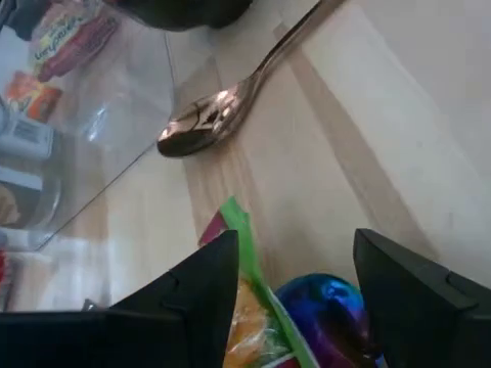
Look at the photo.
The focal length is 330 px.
Query: Left or right of the claw is the rose-gold spoon at pixel (202, 117)? Use a full sentence.
Result: Measured against the claw, the rose-gold spoon at pixel (202, 117) lies left.
Query: What vertical offset, in the gripper frame, lies between the rose-gold spoon at pixel (202, 117) and the gripper's approach axis (cm)? A rough figure will do. Use a full sentence.
Result: In the gripper frame, the rose-gold spoon at pixel (202, 117)'s up/down displacement from the approach line is 3cm up.
Query: In the eye-in-hand camera, how far vertically is the blue spoon at pixel (325, 301) from the gripper's approach line (cm)? A rough figure will do. Use a full sentence.
Result: The gripper's vertical error to the blue spoon at pixel (325, 301), expressed in its own frame, is 2cm down.
Query: remaining fingertip advance to the rose-gold spoon at pixel (202, 117) (cm)? A rough figure will do. Use a full sentence.
Result: Along the tool axis, the rose-gold spoon at pixel (202, 117) sits beyond the tool tip by 9cm.
